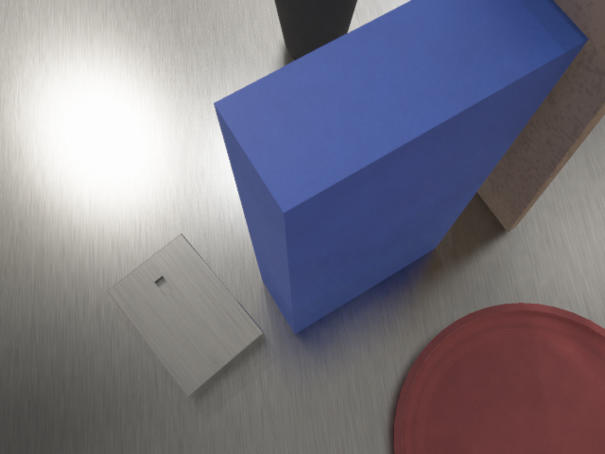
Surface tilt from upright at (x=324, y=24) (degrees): 7
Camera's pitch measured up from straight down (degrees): 19
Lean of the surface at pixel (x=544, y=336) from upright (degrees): 75
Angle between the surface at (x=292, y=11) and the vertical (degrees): 7
